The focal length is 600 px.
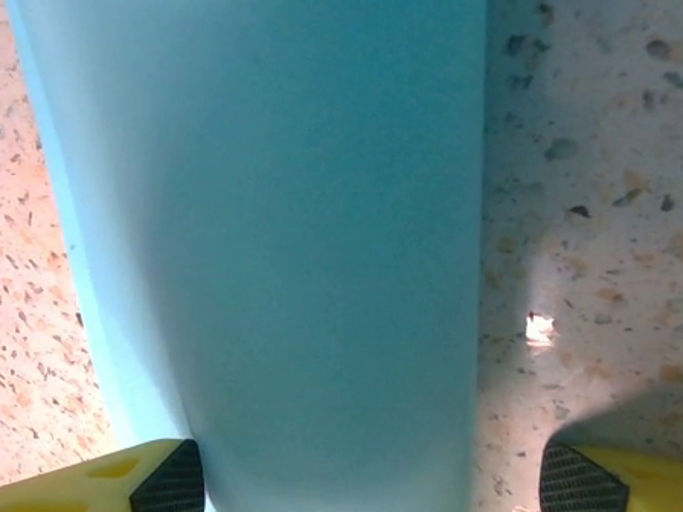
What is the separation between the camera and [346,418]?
0.098 meters

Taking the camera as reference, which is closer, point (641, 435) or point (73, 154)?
point (641, 435)

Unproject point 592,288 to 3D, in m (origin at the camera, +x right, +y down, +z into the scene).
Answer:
(0.033, 0.004, 0.076)

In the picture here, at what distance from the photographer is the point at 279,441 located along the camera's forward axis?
107 mm

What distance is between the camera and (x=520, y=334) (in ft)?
0.274

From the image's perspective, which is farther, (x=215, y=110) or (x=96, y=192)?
(x=96, y=192)

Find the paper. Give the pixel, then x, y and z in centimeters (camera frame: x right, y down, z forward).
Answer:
(279,180), at (-0.9, -1.1, 8.4)

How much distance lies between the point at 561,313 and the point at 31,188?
0.334 ft

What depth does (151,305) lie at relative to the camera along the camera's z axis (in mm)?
111

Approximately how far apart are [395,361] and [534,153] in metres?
0.038

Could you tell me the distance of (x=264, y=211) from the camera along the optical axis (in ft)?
0.288

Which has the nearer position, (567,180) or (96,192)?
(567,180)

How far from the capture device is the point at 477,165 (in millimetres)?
76

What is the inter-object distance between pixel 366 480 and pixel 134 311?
0.054 metres

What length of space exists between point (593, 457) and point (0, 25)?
0.387 ft

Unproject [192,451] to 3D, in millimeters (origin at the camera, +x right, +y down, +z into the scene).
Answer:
(-22, 29, 90)

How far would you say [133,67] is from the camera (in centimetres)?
9.1

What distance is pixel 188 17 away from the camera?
8.1cm
